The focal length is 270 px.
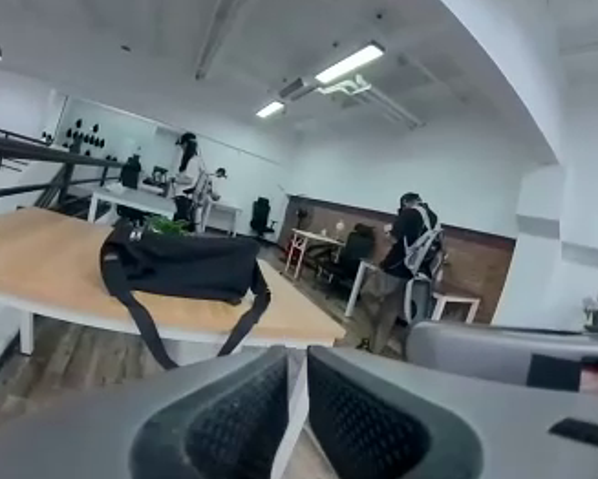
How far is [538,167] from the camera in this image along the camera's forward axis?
6.567 ft

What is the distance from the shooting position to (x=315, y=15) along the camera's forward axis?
2741mm

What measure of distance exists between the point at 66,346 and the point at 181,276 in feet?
3.961

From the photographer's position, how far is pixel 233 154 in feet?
18.971

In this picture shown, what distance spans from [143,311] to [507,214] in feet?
10.413

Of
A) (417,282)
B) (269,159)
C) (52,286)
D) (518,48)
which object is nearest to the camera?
(52,286)

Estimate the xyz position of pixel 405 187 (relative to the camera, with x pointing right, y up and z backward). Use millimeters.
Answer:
(1518, 731, -3740)

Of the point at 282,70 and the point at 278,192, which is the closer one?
the point at 282,70

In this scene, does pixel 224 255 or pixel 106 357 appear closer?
pixel 224 255

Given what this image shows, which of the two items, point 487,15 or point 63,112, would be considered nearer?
point 487,15

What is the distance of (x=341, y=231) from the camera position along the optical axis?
480.7 cm

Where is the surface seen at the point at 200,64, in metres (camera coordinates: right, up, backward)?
(-1.991, 3.474, -4.696)

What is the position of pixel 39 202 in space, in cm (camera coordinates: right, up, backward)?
(-448.4, 55.1, -367.4)

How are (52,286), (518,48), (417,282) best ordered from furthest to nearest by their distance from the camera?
(417,282)
(518,48)
(52,286)

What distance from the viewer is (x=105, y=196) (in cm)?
216.5

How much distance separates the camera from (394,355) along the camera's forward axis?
8.114 feet

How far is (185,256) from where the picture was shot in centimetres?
73.9

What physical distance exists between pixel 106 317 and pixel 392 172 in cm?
409.6

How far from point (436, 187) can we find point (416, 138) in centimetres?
88.8

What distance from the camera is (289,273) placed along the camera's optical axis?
4612 millimetres

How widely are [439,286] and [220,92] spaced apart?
5.666 metres

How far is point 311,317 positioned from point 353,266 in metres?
3.306

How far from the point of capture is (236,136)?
575.1cm
